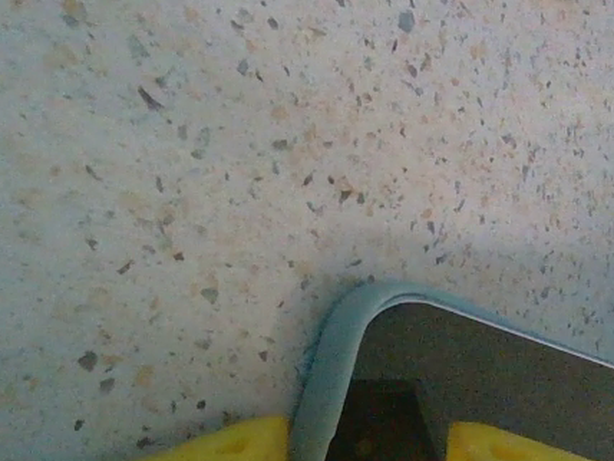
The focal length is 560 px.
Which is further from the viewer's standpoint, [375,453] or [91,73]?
[375,453]

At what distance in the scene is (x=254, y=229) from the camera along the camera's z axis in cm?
9.4

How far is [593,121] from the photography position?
0.167 metres

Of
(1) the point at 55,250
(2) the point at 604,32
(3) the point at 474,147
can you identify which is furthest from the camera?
(2) the point at 604,32

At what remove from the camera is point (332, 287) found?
0.344ft

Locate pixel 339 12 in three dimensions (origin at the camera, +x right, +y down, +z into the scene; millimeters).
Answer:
(6, -40, 104)

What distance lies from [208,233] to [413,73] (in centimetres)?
5.7

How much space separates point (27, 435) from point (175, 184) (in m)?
0.039

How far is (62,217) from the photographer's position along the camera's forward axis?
76 mm

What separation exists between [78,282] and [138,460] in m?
0.028

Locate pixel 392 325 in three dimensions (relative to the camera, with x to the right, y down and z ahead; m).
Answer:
(0.016, 0.018, 0.104)

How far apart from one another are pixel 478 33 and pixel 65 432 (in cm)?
11.6

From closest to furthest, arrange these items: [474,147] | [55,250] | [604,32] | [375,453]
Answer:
[55,250], [375,453], [474,147], [604,32]

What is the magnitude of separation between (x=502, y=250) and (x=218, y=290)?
80mm

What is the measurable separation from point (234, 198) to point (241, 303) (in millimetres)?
17

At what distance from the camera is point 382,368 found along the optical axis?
102mm

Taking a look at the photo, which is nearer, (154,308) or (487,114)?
(154,308)

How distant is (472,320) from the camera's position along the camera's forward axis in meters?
0.111

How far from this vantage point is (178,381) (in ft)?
0.285

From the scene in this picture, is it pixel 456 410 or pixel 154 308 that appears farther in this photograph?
pixel 456 410

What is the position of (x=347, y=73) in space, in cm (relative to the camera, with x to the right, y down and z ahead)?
(0.8, -2.9, 10.5)

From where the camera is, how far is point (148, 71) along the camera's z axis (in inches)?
3.25

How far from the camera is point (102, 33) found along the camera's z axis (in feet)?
0.259
